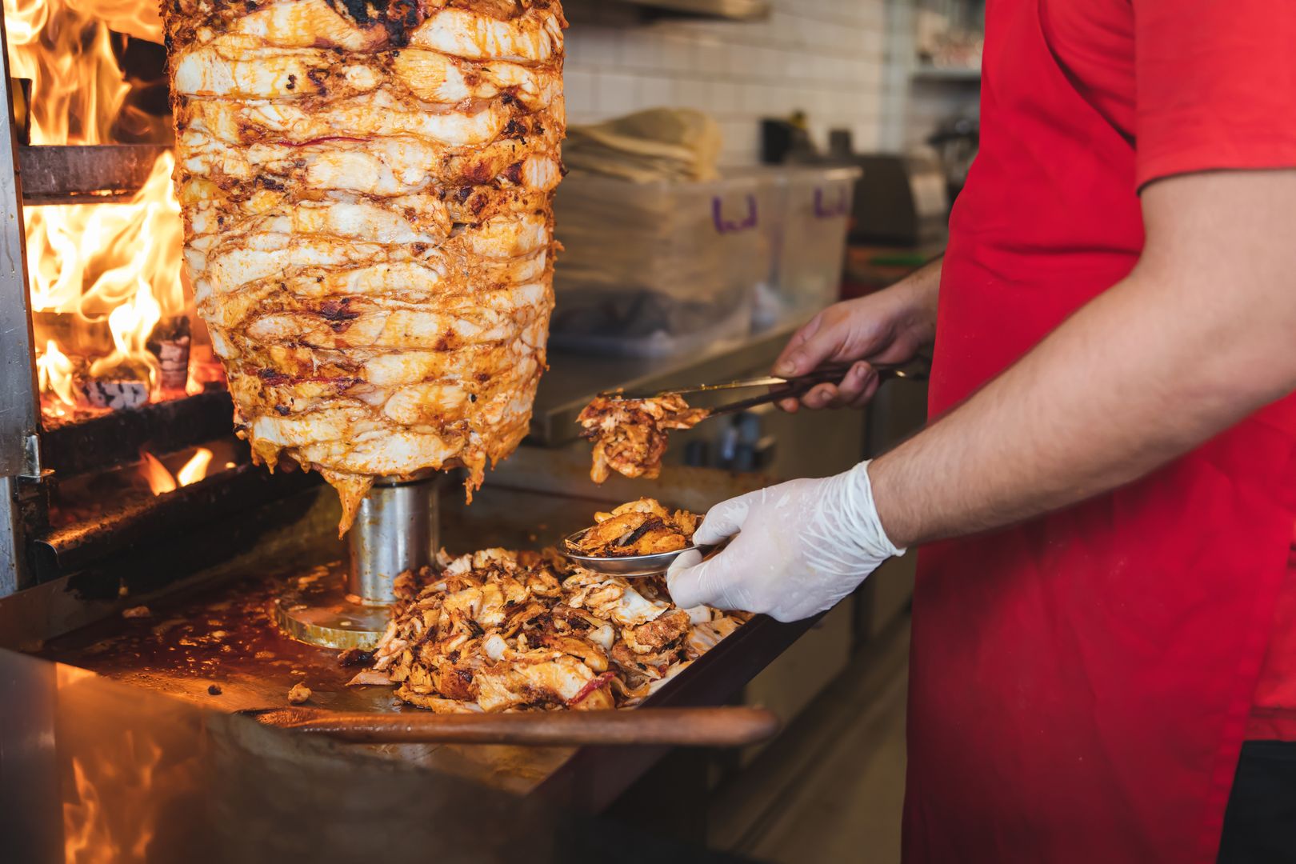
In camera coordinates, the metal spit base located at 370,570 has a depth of 1.48 m.
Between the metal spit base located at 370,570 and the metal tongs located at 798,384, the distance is 0.41 m.
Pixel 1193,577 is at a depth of 1.28 m.
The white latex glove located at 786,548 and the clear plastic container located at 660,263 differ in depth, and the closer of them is the white latex glove.
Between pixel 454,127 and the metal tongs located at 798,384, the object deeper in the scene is the metal tongs located at 798,384.
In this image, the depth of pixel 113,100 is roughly 1.49 m.
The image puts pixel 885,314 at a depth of 1.62 m.
